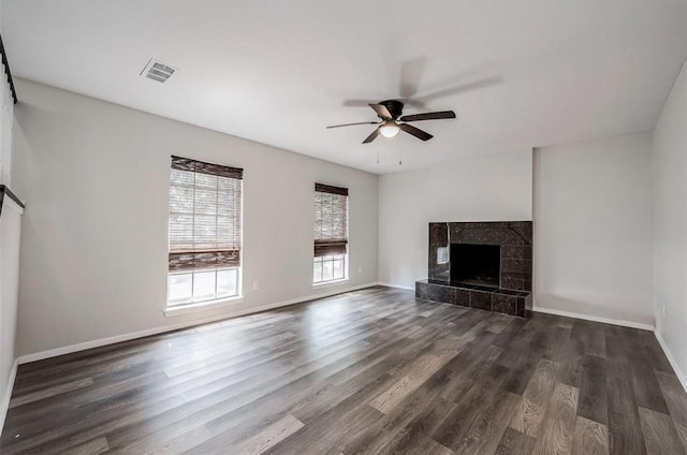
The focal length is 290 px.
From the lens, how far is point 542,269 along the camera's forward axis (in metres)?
4.71

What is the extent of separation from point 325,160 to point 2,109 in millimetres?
4109

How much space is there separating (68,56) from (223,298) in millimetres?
3088

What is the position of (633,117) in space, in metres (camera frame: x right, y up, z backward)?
(3.46, 1.31, -3.45)

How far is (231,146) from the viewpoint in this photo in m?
4.28

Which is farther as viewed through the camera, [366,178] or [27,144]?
[366,178]

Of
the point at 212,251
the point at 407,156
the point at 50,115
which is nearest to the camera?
the point at 50,115

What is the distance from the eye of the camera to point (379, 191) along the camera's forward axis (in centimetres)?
695

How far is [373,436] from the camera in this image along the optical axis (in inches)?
71.2

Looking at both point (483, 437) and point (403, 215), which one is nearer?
point (483, 437)

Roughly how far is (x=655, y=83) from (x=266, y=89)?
3633mm

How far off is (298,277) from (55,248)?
10.3ft

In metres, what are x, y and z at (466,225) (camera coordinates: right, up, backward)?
(2.30, 0.03, -5.42)

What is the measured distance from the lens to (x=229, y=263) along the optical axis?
4234mm

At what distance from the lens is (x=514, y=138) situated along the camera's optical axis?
4.29 meters

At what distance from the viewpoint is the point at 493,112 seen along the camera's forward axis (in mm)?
3330

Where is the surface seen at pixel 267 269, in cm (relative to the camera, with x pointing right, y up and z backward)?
(-123, -69, -470)

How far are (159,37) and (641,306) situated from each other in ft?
20.2

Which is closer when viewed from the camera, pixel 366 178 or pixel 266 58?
pixel 266 58

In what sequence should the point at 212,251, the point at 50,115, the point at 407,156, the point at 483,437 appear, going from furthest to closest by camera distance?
1. the point at 407,156
2. the point at 212,251
3. the point at 50,115
4. the point at 483,437

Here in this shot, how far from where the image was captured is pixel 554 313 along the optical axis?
14.9ft

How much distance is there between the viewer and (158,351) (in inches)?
120

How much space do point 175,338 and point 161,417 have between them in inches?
62.9
